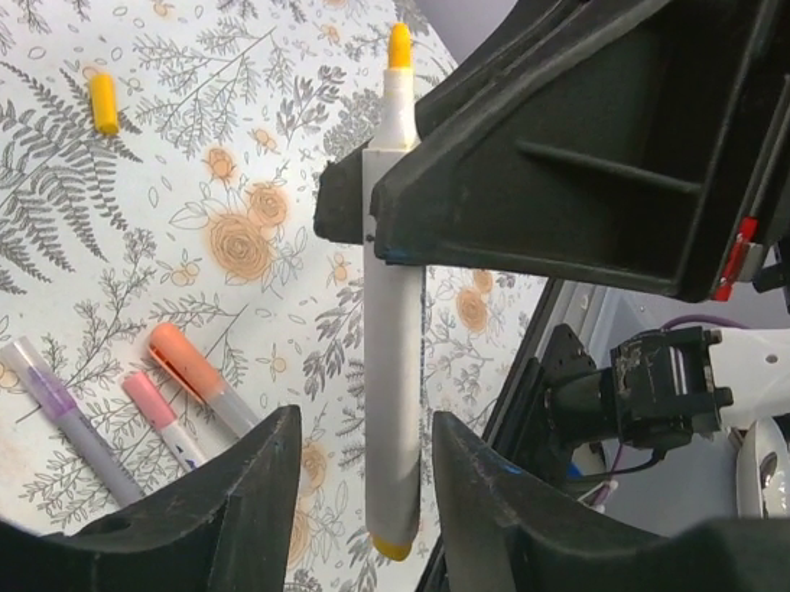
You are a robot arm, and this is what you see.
**Pick the purple pen @ (x=16, y=354) as your reference: is the orange pen @ (x=174, y=353) to the left or to the right in the frame?**
right

**Toward the yellow cap @ (x=100, y=85) in the image: is the pink pen @ (x=139, y=386) moved up or down?**
up

**Toward the purple pen @ (x=16, y=354): must the pink pen @ (x=139, y=386) shift left or right in the frame?**
left

**From what you can see on screen, is the yellow cap @ (x=100, y=85) up or down from the purple pen @ (x=16, y=354)?**
up

